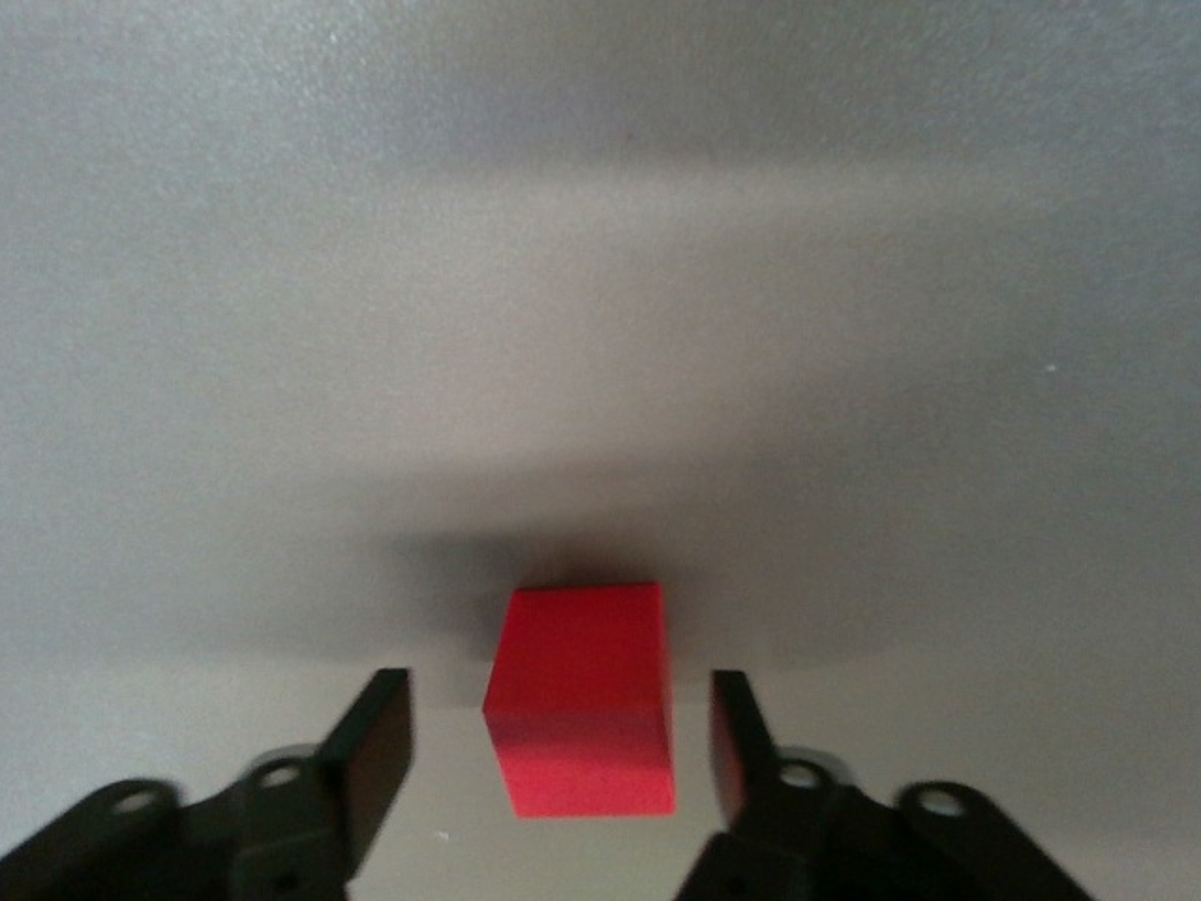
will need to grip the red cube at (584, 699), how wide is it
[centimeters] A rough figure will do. about 4 centimeters
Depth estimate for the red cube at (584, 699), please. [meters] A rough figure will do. about 0.14 meters
